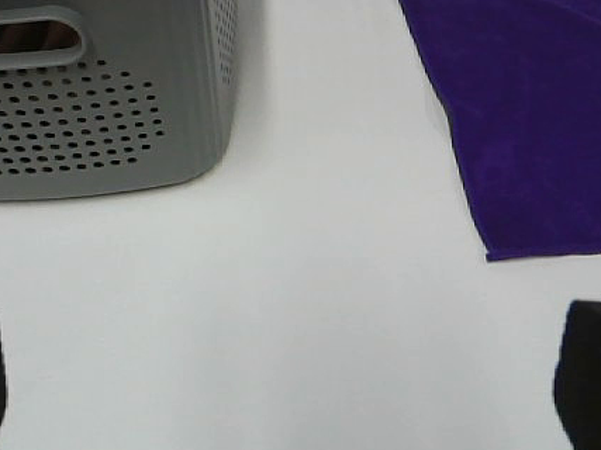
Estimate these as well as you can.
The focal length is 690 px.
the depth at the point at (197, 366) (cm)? 38.2 cm.
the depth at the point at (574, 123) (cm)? 48.2 cm.
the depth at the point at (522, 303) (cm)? 40.3 cm.
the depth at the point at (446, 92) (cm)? 50.3 cm.
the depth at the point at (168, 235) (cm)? 43.4 cm.
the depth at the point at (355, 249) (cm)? 42.6 cm.
